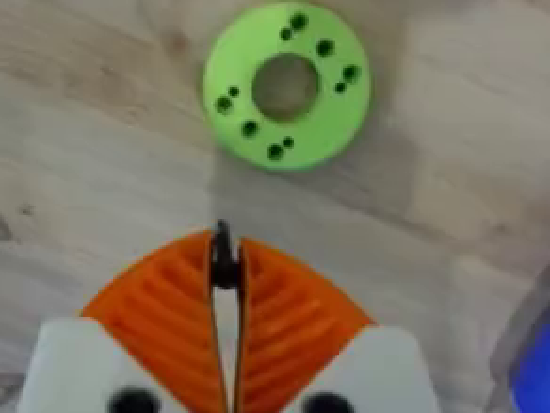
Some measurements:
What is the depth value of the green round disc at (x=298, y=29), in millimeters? 360 mm.
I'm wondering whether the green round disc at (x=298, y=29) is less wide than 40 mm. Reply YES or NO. NO.
